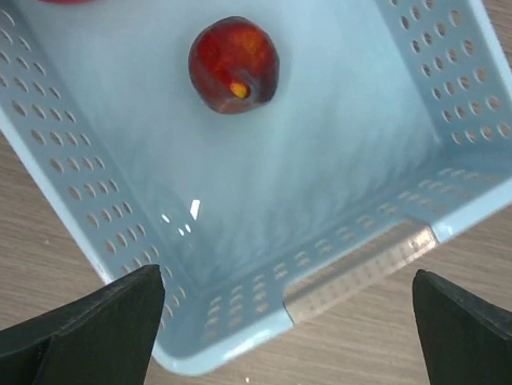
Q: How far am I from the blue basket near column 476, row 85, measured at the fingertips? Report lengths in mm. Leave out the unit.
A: 144
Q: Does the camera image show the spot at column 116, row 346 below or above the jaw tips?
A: Below.
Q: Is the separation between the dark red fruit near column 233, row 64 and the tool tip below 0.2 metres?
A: Yes.
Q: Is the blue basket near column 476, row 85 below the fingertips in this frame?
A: No.
